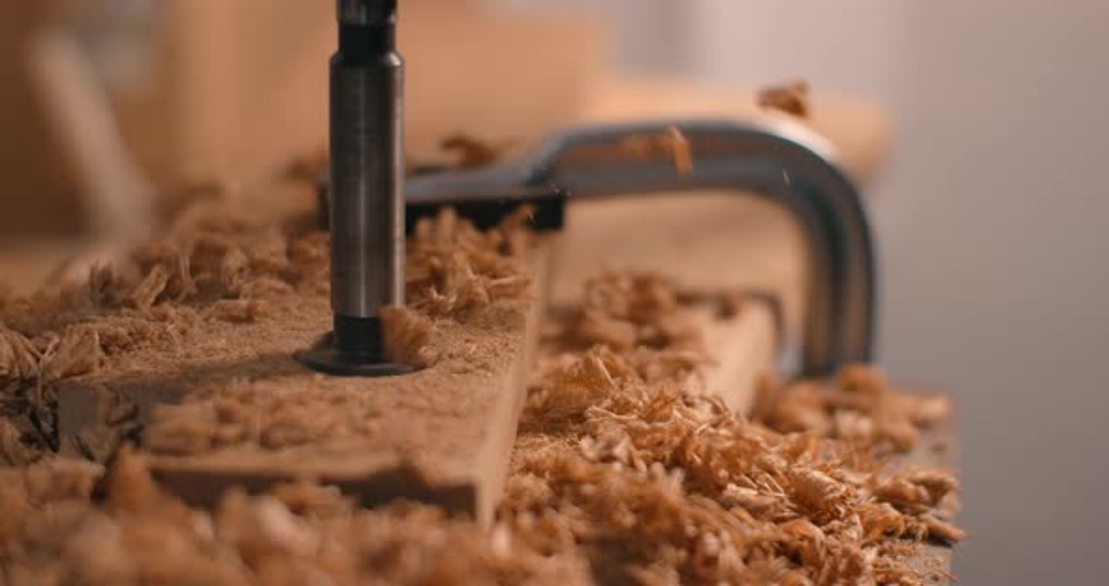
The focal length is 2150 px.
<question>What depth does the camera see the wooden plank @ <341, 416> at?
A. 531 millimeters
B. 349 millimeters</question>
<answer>A</answer>
